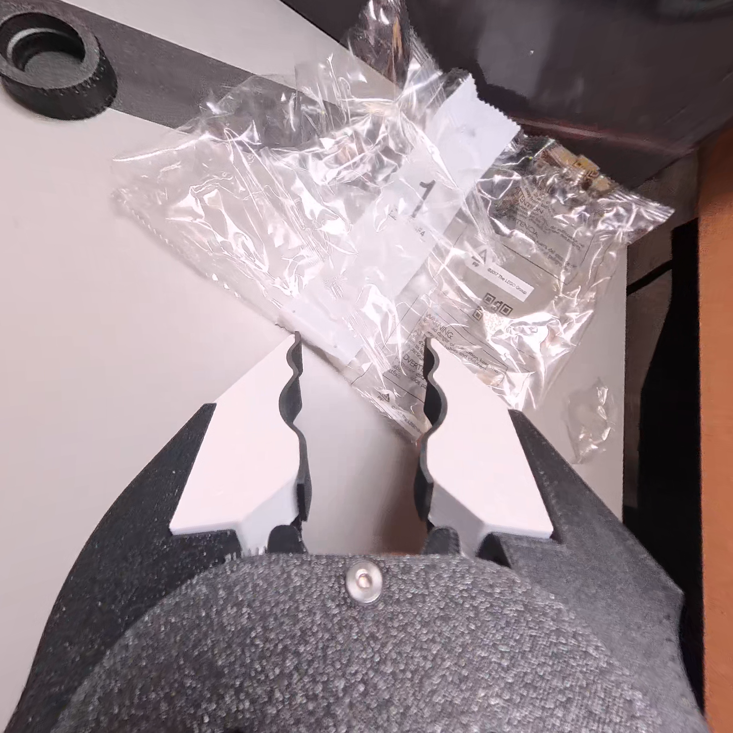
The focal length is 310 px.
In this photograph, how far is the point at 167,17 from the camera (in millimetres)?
161

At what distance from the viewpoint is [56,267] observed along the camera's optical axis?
0.133 metres

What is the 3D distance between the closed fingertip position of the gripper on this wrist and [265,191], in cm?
9.4

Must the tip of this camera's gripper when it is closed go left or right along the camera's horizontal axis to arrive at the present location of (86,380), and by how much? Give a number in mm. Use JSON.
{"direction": "left", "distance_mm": 119}

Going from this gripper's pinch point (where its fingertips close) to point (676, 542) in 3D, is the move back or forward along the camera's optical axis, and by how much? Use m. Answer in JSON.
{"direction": "forward", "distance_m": 0.026}

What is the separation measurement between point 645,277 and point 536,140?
0.410 ft

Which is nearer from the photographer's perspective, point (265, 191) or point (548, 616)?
point (548, 616)

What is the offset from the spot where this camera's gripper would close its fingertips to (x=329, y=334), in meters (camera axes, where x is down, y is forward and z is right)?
(-0.002, 0.002, -0.019)

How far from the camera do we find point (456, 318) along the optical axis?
0.157m

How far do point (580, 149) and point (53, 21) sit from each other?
0.254 m

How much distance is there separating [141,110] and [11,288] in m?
0.103

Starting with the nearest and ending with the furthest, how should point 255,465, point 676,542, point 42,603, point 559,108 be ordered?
point 255,465
point 42,603
point 559,108
point 676,542

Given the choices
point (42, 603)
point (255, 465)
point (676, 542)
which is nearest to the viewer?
point (255, 465)

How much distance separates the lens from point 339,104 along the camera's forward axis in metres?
0.177

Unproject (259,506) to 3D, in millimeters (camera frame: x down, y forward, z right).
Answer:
(29, 64, -23)

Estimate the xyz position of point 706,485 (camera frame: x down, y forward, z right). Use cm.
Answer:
(6.2, 15.9, 17.6)

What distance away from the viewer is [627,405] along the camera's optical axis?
20.9cm

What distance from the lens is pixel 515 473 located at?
7.2cm

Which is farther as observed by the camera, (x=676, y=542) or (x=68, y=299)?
(x=676, y=542)

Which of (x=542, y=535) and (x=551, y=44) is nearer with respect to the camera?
(x=542, y=535)

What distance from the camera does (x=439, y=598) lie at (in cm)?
4.8

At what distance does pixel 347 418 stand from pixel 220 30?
8.67 inches

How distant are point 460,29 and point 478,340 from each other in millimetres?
144

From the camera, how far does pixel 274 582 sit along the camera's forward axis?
0.049m

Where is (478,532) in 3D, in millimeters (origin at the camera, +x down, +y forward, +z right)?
(35, 64, 23)

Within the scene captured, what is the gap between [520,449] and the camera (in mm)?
78

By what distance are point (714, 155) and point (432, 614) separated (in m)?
0.297
